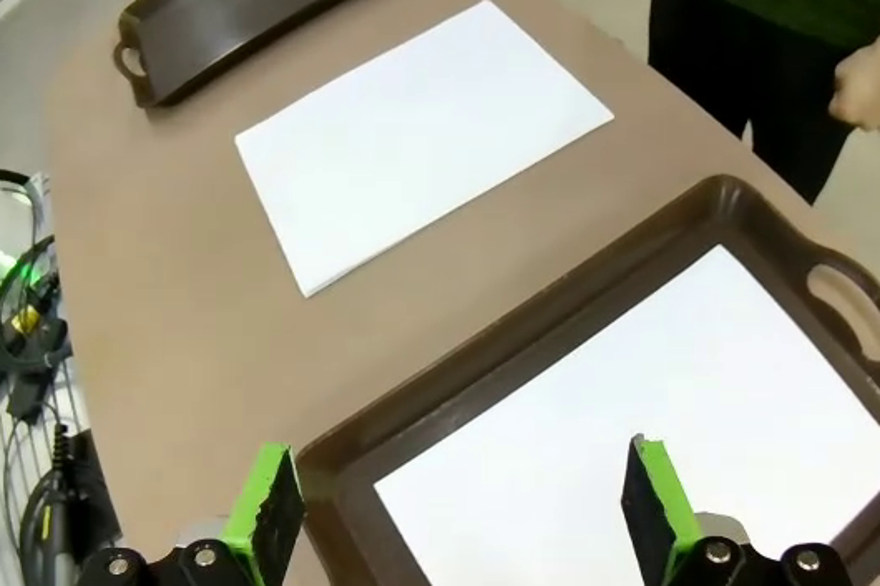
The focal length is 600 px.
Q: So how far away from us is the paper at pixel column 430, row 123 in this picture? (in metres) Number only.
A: 0.521
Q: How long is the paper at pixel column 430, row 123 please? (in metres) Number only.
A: 0.297
